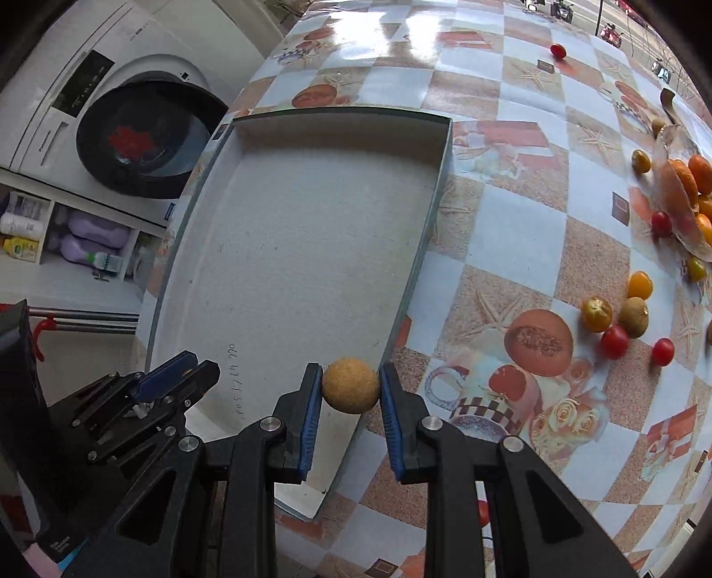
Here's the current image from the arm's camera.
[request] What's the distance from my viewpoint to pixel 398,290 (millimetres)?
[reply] 172 millimetres.
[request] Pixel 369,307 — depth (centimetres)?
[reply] 17.7 centimetres.
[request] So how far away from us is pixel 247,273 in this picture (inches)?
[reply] 8.3 inches.
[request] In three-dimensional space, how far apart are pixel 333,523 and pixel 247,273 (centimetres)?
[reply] 21.7 centimetres.
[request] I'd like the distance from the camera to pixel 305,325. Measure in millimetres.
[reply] 189 millimetres.
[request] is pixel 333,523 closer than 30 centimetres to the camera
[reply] Yes.
